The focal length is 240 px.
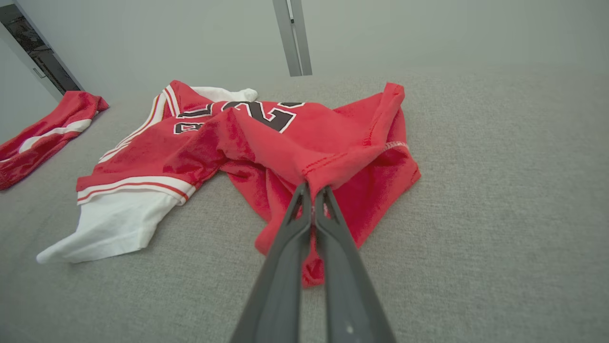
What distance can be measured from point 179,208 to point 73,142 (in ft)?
1.15

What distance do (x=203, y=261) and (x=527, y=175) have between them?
282mm

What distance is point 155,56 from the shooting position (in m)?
0.82

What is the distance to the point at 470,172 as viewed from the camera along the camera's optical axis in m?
0.20

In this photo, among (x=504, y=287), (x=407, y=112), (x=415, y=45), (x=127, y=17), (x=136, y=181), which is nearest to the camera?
(x=504, y=287)

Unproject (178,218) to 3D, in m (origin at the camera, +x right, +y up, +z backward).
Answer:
(-0.123, -0.047, -0.228)

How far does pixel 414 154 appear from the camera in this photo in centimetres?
22.9

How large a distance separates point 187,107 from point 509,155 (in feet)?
1.21

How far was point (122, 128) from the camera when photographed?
400mm

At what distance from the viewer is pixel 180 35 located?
2.471 ft

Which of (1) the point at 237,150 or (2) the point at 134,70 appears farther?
(2) the point at 134,70

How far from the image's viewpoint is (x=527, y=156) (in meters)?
0.21

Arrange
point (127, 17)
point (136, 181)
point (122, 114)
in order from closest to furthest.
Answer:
point (136, 181) < point (122, 114) < point (127, 17)

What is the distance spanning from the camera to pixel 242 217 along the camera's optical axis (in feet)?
0.70

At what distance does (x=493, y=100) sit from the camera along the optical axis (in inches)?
10.78

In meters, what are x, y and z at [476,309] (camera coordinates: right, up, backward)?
(0.104, -0.084, -0.137)

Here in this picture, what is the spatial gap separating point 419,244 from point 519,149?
14.5 cm

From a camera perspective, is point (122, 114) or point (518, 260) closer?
point (518, 260)

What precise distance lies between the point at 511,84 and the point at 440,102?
0.355ft

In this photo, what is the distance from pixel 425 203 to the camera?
0.19 metres

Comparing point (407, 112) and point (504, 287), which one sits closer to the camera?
point (504, 287)

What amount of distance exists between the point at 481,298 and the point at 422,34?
26.50 inches

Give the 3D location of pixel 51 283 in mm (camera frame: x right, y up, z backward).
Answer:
(-249, -110, -216)
